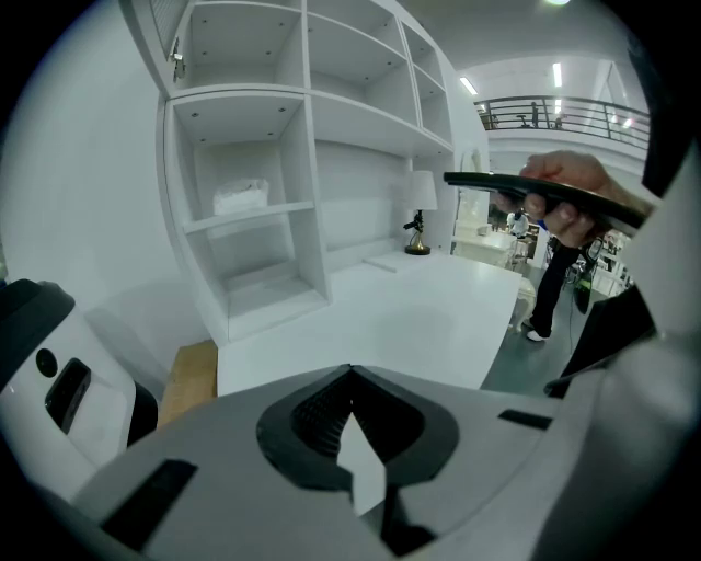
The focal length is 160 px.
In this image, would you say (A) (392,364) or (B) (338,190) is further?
(B) (338,190)

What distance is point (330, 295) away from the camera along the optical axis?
1.479 ft

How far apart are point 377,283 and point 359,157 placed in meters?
0.580

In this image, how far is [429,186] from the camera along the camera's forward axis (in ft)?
2.233

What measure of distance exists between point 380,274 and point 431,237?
0.498 metres

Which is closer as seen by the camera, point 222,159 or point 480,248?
point 222,159

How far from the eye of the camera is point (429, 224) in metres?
0.882

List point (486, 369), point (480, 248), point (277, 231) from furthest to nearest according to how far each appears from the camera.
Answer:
point (480, 248) > point (277, 231) > point (486, 369)

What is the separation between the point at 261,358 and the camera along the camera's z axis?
28.6 cm

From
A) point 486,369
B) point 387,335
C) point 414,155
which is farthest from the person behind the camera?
point 414,155

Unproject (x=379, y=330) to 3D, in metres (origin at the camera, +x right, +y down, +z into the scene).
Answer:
(0.063, 0.111, 0.350)

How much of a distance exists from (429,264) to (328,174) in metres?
0.584

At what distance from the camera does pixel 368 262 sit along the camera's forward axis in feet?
2.533

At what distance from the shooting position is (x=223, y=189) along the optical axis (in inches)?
10.31

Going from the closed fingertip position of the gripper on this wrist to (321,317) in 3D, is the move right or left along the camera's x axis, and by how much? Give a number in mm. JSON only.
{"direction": "left", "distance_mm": 82}

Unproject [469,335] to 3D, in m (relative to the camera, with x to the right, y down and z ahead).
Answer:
(0.252, 0.120, 0.298)

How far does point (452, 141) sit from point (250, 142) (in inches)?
34.91

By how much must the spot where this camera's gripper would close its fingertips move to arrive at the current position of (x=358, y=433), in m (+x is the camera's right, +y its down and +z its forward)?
(0.002, 0.144, 0.057)

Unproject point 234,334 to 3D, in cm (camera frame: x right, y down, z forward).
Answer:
(-27.3, 13.1, 33.4)

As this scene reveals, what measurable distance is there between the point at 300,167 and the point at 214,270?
37.4 centimetres

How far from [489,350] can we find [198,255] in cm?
62.4

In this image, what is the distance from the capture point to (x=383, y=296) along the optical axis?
1.582 ft

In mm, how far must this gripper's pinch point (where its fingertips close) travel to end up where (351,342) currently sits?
226

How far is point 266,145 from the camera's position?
42.2 centimetres

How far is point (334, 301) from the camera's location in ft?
1.562

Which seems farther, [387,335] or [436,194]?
[436,194]

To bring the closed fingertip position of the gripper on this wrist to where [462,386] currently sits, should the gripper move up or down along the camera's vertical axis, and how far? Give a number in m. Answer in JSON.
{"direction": "down", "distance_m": 0.114}
